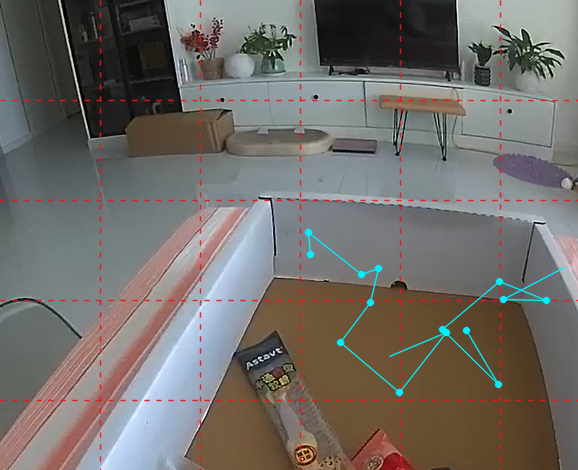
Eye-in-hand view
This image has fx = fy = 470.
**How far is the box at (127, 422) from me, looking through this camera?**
23 centimeters.

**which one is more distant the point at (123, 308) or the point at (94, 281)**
The point at (94, 281).

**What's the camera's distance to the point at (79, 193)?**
255 centimeters.

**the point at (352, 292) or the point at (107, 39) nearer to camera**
The point at (352, 292).

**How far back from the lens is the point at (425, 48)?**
271 centimeters.

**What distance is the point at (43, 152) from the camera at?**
352 centimeters.

